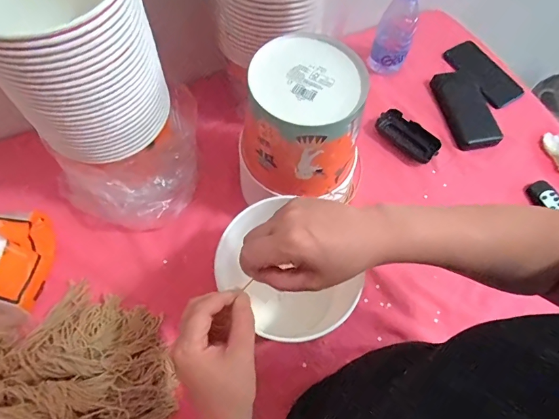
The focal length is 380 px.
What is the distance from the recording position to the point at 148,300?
52.8 centimetres

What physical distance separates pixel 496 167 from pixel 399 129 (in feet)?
0.559

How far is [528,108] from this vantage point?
0.675 meters

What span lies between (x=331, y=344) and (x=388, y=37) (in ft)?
1.666

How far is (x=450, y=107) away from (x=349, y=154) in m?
0.374

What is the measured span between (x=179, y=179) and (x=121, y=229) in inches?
4.54

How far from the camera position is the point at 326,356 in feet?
1.675

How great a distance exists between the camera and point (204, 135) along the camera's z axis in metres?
0.623

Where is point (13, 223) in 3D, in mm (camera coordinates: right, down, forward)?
(-360, 19, 519)

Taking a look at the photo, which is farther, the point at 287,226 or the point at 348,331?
the point at 348,331

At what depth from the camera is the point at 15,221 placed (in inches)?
20.49

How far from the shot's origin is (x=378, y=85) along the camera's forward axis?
0.688 m

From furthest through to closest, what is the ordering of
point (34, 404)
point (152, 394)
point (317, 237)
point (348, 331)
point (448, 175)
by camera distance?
point (448, 175) → point (348, 331) → point (152, 394) → point (34, 404) → point (317, 237)

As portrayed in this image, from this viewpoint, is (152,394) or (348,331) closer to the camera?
(152,394)

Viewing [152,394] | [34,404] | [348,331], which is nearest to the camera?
[34,404]

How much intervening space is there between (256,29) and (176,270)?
340mm

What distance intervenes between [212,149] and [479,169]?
44.3cm

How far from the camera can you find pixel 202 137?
0.621 meters

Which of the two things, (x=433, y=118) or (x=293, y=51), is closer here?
(x=293, y=51)

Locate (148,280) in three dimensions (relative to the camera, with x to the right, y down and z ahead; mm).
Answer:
(-184, 100, 541)

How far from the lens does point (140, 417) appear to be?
1.491ft

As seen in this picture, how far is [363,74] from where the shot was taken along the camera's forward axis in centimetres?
42.8

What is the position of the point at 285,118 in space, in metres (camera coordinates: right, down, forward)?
(0.006, -0.093, 0.389)
